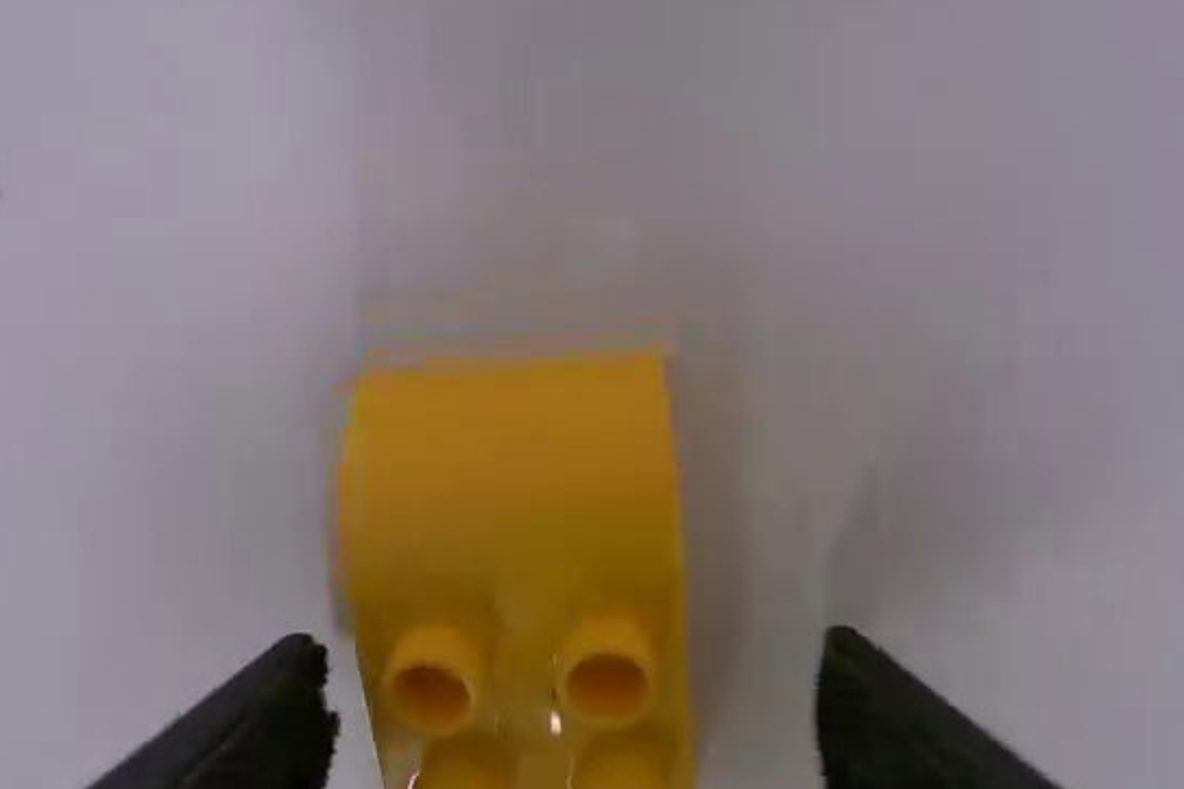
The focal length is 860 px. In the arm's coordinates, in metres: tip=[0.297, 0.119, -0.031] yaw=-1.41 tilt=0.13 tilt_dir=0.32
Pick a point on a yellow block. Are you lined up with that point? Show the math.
Yellow block: pixel (517, 513)
Where the gripper would land: (573, 680)
Offset right in the picture ≈ -0.004 m
Offset up in the picture ≈ 0.027 m
Picture right, in the arm's axes = (cos(yaw), sin(yaw)) = (cos(-1.41), sin(-1.41)) = (0.160, -0.987)
Picture up, in the arm's axes = (-sin(yaw), cos(yaw)) = (0.987, 0.160)
Move = offset right * picture right + offset up * picture up = -0.004 * (0.160, -0.987) + 0.027 * (0.987, 0.160) = (0.026, 0.008) m
Goal = tip + move = (0.297, 0.119) + (0.026, 0.008) = (0.323, 0.127) m
Length of the move = sqrt(0.026^2 + 0.008^2) = 0.027 m
Lined up (within 0.02 m)? 0.027 >= 0.02, so no
